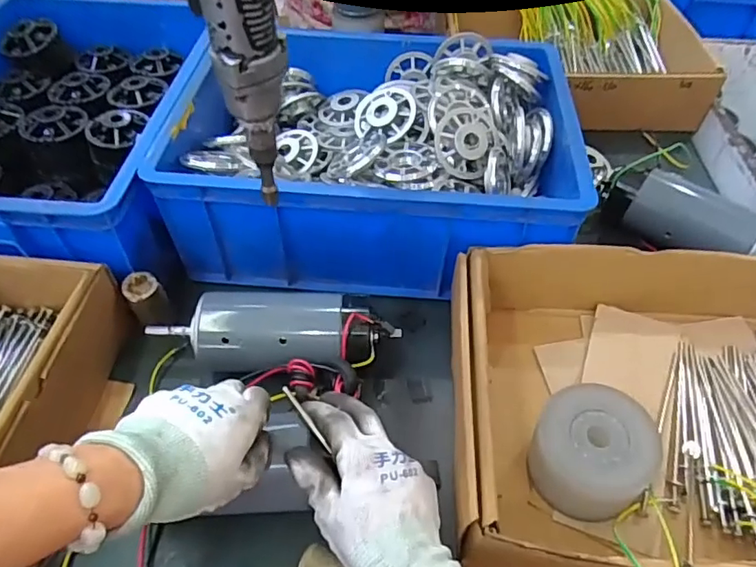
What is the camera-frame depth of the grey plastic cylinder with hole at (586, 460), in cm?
43.2
